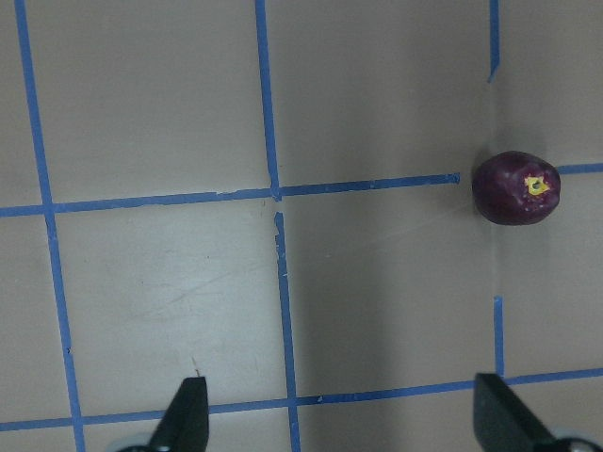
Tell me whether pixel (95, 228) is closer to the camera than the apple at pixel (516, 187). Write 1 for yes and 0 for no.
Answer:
0
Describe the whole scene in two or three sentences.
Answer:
A pale gray surface is divided into large rectangles by blue lines, some of which have gaps. A round, dark purplish-red object with a small yellow-green patch rests on it toward the upper right. Two dark gripper fingers reach in from the bottom edge.
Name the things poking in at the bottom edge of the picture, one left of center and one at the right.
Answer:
Dark gripper fingers
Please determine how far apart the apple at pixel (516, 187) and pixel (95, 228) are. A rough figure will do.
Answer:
42 centimetres
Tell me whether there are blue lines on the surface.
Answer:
Yes, there are.
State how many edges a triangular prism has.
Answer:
A triangular prism has nine edges.
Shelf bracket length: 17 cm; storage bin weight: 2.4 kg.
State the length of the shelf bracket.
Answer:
17 cm
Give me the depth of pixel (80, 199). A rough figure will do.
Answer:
46 centimetres
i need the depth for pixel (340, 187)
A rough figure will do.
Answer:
47 centimetres
